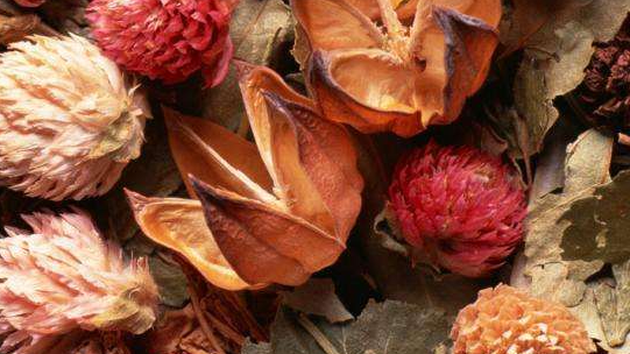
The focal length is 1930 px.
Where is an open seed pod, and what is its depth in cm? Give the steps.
Position in the image: (259, 190)
Edges: (175, 250), (345, 129)
Span in pixels = sqrt((345 - 175)**2 + (250 - 129)**2) = 209 px
Physical span ~ 2.3 cm
Depth = focal length * physical span / span in pixels = 1930 * 2.3 / 209 = 21.2 cm
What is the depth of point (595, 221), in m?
0.205
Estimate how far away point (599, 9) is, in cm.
21.1
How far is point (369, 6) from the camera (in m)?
0.218
